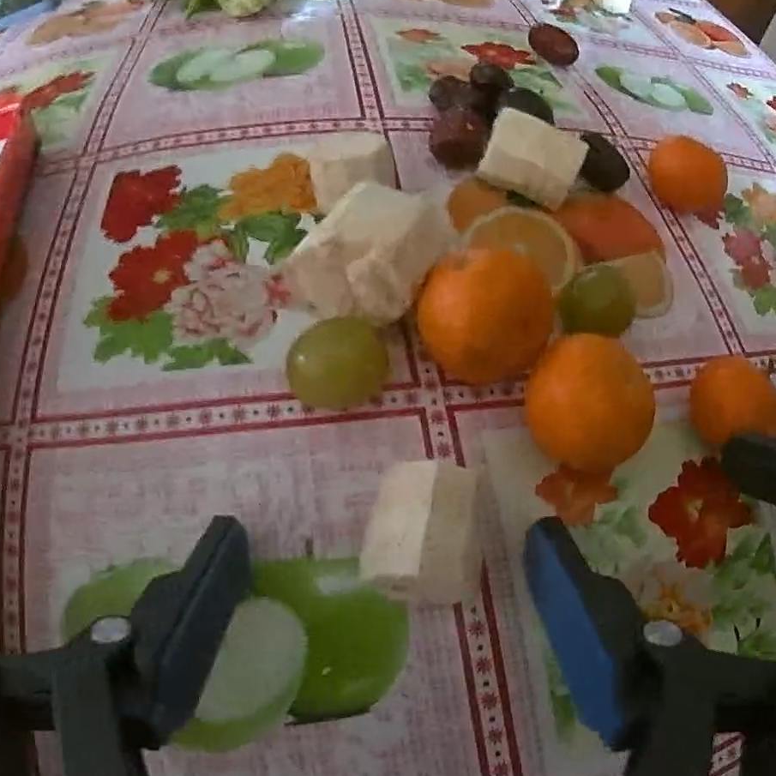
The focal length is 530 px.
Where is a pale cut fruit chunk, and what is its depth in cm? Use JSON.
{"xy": [425, 537], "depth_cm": 10.1}
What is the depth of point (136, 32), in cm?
23.4
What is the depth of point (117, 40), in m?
0.229
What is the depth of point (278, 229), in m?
0.167
